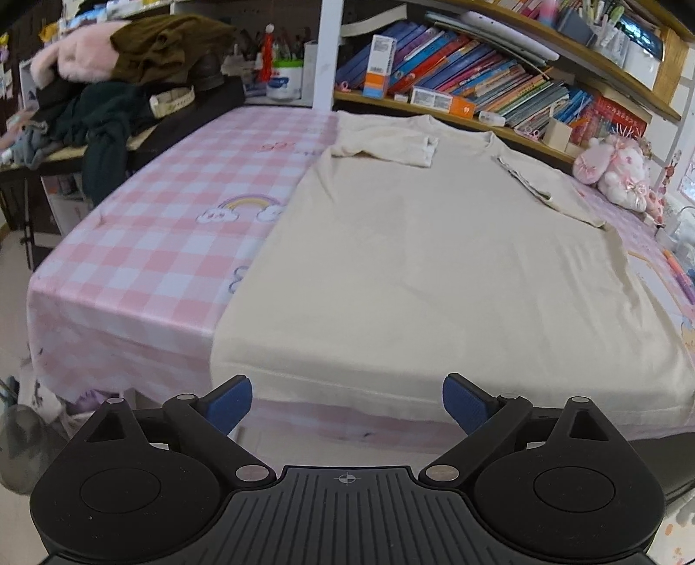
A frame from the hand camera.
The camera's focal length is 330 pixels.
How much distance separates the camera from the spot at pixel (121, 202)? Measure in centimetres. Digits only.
29.7
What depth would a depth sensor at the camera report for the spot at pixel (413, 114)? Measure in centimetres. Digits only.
62.4
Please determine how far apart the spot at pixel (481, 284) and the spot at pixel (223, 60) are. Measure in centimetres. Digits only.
79.5
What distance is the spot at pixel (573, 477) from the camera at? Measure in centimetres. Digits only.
4.9
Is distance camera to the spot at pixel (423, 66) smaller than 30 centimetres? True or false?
false
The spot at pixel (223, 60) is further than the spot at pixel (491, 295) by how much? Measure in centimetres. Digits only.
34.9
